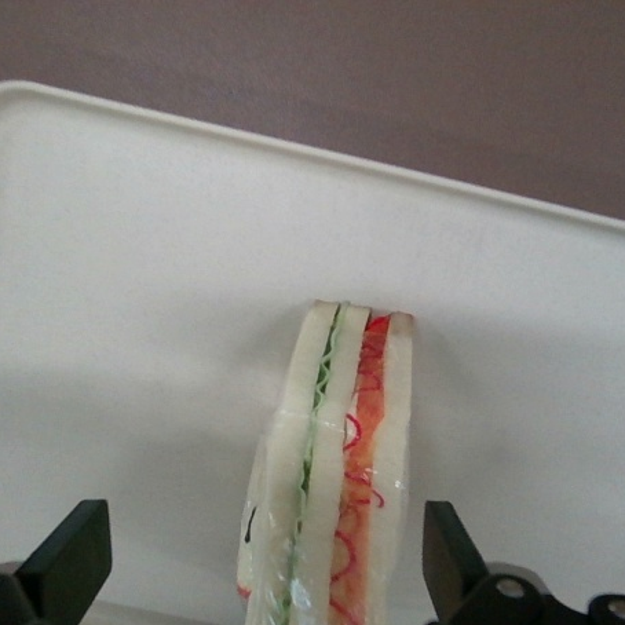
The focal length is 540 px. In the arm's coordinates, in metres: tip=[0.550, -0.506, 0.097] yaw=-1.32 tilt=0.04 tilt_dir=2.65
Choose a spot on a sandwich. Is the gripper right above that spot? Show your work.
Sandwich: at (328, 482)
Going straight down, the gripper lands at: (272, 501)
Gap right in the image ≈ 0.017 m
Gap up in the image ≈ 0.006 m
Image right, in the arm's axes = (cos(yaw), sin(yaw)) = (cos(-1.32), sin(-1.32)) = (0.248, -0.969)
Image up, in the arm's axes = (-sin(yaw), cos(yaw)) = (0.969, 0.248)
Move = gap right · image right + gap up · image up = 0.017 · (0.248, -0.969) + 0.006 · (0.969, 0.248) = (0.010, -0.015) m
Goal = tip + move = (0.550, -0.506) + (0.010, -0.015) = (0.560, -0.521) m
Length of the move = √(0.010² + (-0.015)²) = 0.018 m
Lined up (within 0.02 m)? 0.018 < 0.02, so yes
